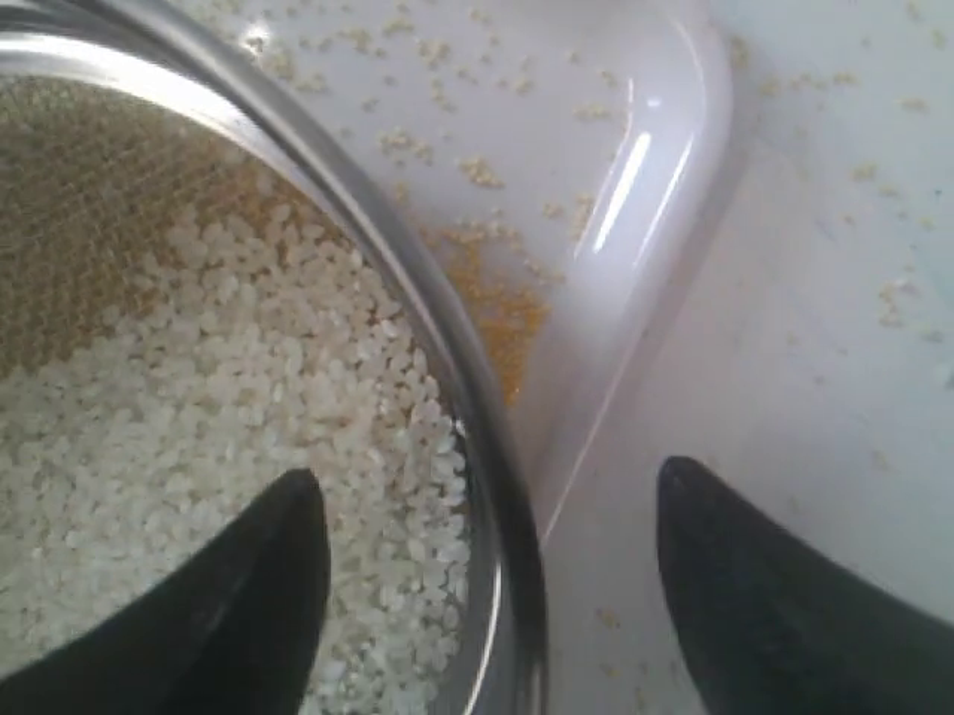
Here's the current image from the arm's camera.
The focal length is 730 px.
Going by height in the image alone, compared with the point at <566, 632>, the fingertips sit higher.
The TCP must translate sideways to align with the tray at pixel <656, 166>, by 3.5 cm right.
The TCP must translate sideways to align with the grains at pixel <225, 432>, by 5.2 cm left.
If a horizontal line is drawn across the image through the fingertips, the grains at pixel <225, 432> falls above it.
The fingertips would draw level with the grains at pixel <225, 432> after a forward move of 3.3 cm.
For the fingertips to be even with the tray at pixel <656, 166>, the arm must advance 4.6 cm.
